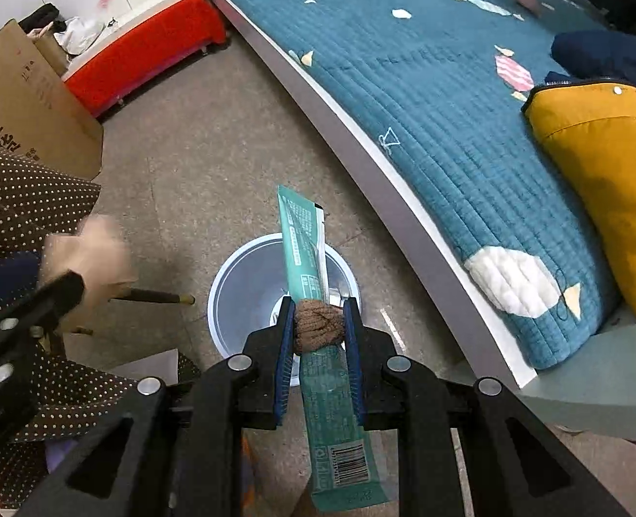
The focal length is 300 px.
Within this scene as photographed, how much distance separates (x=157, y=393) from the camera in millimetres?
66

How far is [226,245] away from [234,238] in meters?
0.031

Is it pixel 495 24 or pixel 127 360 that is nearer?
pixel 495 24

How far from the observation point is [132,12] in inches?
34.20

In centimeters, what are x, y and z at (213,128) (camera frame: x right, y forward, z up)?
(-37.9, 96.6, 46.0)

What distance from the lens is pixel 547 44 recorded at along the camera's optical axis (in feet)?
1.168

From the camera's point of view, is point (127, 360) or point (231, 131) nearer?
point (127, 360)

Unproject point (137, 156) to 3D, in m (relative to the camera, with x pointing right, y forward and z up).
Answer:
(-0.727, 0.999, 0.391)

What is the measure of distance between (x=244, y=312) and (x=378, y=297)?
30.9cm

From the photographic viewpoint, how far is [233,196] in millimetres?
849

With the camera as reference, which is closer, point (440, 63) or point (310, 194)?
point (440, 63)

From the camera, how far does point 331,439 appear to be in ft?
0.298

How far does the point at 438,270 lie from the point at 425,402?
295 mm

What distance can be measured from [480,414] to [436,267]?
29.5 centimetres

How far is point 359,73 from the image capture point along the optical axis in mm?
370

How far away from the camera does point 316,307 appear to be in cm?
11.5

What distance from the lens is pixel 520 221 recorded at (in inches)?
10.03

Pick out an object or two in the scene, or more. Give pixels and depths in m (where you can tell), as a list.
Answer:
- bed (415, 77): 0.351 m
- waste bin (240, 282): 0.541 m
- low bench (147, 44): 0.922 m
- floor (201, 165): 0.914 m
- cardboard box (21, 92)
- draped cloth (1, 203)
